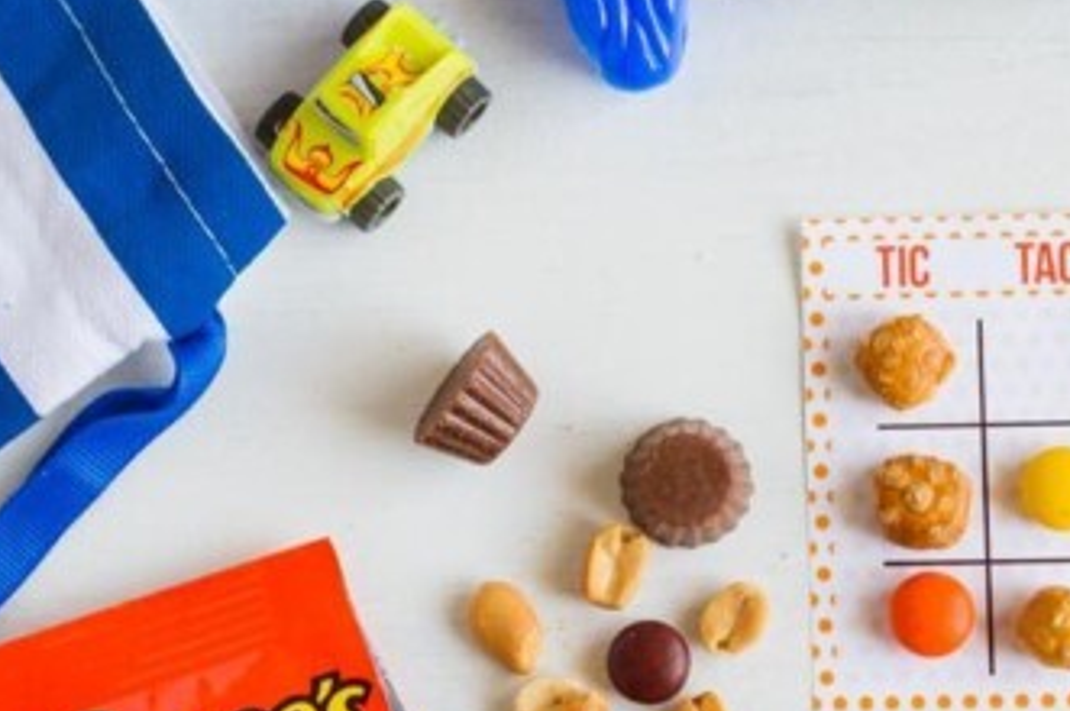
Operator: From this vantage point, how far off is pixel (147, 408) (mm)? Just the number.
Robot: 509
Operator: From this vantage point, how far off is the yellow monster truck toy @ (373, 114) (mm)? Just the number.
Robot: 501
Operator: How far away does pixel (395, 554) sit from the point where this was shot (mm)? Just the number.
Robot: 512
Operator: camera to pixel (59, 512) distance pls
(in mm) Just the number.
Robot: 511
Operator: What distance separates pixel (780, 253) from the camera (mm)? Just the number.
Robot: 513
